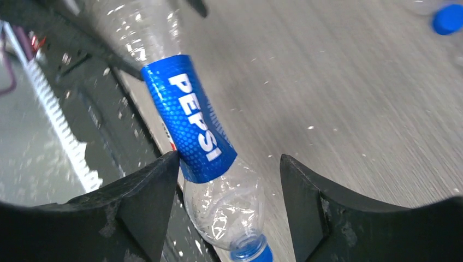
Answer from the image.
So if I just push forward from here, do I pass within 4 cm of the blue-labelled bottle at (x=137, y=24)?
No.
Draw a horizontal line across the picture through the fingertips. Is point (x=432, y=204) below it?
Yes.
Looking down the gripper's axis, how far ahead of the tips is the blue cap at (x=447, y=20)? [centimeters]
17.5
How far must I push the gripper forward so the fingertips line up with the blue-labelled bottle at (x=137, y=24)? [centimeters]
5.0
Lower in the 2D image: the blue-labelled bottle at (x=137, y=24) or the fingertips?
The fingertips.
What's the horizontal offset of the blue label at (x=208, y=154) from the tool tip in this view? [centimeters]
left: 1.2
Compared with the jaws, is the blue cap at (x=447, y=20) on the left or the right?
right
